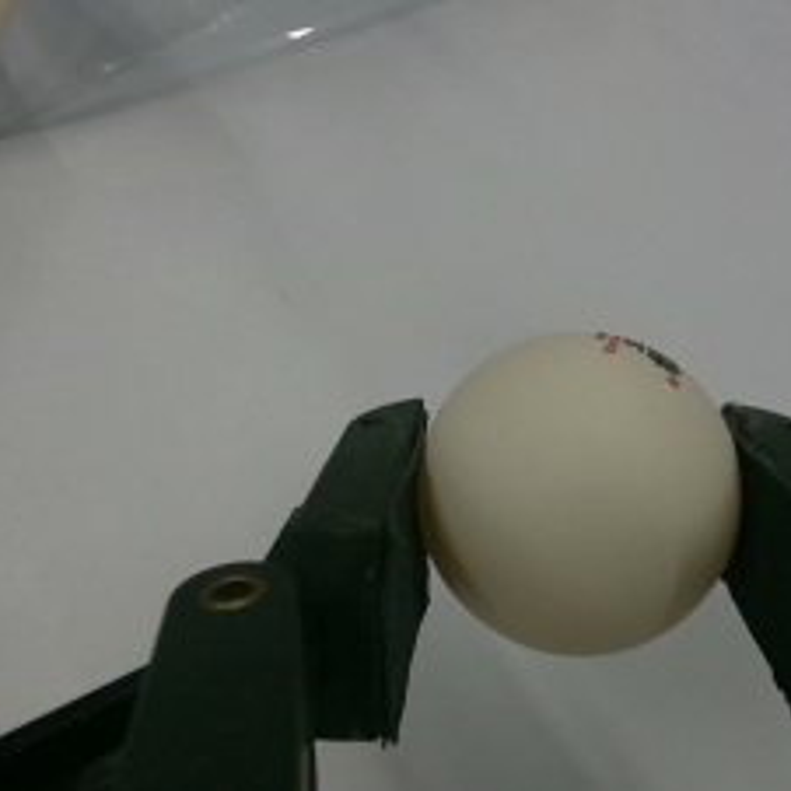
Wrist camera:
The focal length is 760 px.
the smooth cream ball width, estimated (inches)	1.4
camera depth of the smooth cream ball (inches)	2.9
